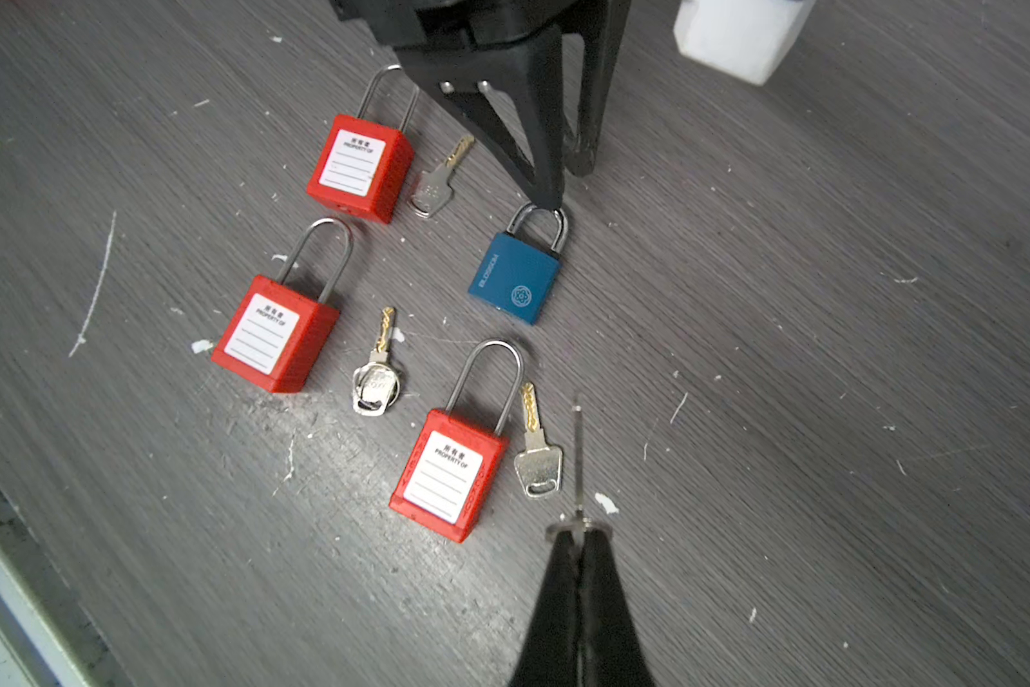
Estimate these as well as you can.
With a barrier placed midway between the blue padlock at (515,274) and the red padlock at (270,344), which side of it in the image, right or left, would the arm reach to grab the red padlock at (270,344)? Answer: left
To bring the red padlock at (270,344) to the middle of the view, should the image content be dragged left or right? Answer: right
